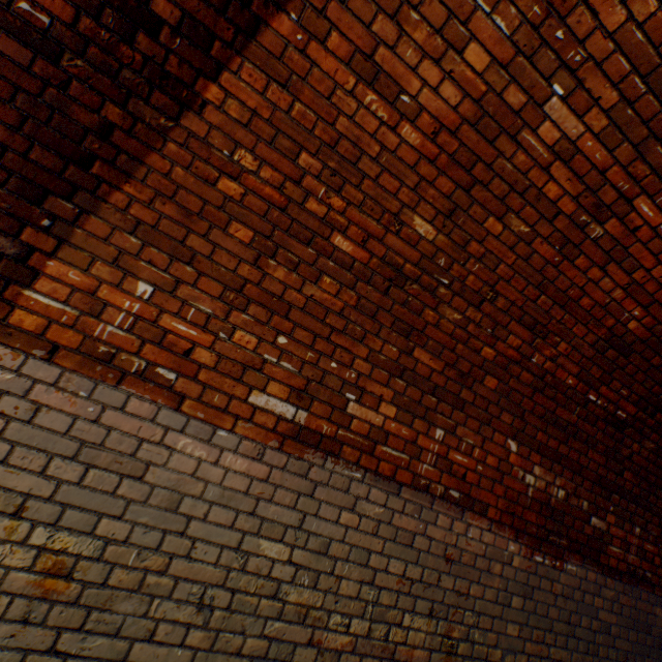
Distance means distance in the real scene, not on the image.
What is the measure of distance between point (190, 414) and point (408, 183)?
1.89 m

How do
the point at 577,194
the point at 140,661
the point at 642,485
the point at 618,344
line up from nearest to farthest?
1. the point at 140,661
2. the point at 577,194
3. the point at 618,344
4. the point at 642,485

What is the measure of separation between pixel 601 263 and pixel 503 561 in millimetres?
2421

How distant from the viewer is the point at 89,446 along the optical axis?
1.61 metres

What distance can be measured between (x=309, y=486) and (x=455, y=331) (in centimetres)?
151

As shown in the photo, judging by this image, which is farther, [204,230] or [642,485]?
[642,485]

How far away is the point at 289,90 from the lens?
182cm

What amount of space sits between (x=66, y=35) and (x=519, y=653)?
488cm

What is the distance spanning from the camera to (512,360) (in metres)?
2.70

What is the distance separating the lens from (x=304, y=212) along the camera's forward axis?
2.04 metres

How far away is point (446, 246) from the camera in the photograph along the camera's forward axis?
229cm

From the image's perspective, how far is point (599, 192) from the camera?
7.12 ft

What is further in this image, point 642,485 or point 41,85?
point 642,485

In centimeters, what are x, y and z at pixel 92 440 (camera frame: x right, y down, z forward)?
(-117, 53, 162)

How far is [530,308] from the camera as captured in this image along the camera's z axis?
2588mm

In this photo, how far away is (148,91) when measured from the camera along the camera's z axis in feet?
5.62

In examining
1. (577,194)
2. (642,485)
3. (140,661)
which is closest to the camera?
(140,661)

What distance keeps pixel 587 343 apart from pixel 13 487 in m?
3.87

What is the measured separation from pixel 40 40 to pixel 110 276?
113cm

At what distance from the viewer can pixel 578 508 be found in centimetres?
307

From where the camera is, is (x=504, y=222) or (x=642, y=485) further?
(x=642, y=485)

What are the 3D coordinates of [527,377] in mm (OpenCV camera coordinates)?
(1645, 386, 2777)

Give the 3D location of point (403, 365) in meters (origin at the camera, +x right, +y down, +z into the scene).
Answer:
(0.53, 0.25, 2.39)
